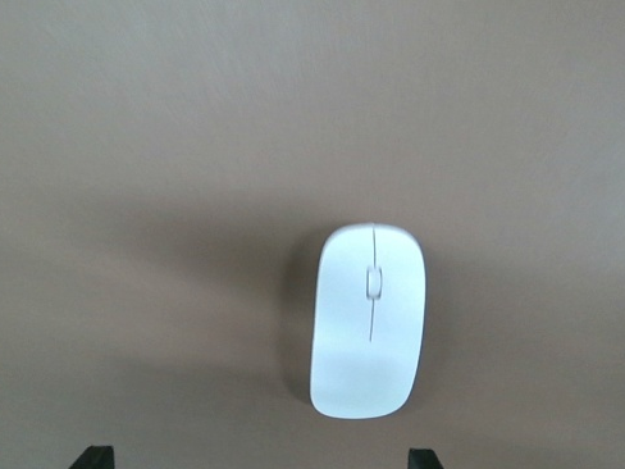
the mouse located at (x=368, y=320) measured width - 59 millimetres
